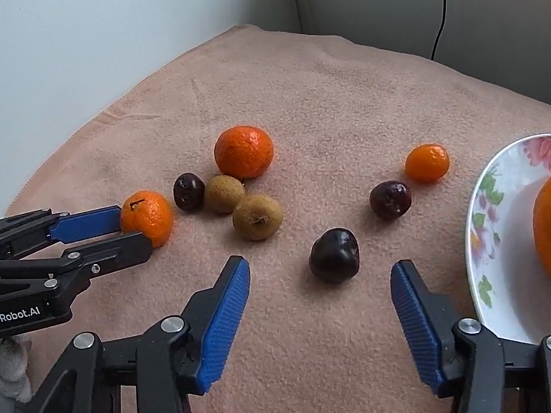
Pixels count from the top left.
**The dark purple fruit seen at column 390, row 197 is the target. Which way does the white floral plate seen at column 517, row 300 have to move in the image to reach it, right or left?
A) left
B) right**
A

**Toward which side of the frame must the dark plum-like fruit seen at column 336, row 253 be moved to get to the white floral plate seen at column 517, row 300? Pick left or right.
A) left
B) right**
B

**Hey, quick question: would the dark purple fruit seen at column 390, row 197 be too wide for the gripper if the fingers open to 4 centimeters?
A) Yes
B) No**
B

**is the white floral plate seen at column 517, row 300 down or up from the dark purple fruit seen at column 390, row 197 in the frame
A) down
B) up**
A

**With an aperture of 1.2 centimeters, is the gripper too narrow for the dark plum-like fruit seen at column 336, row 253?
A) Yes
B) No**
A

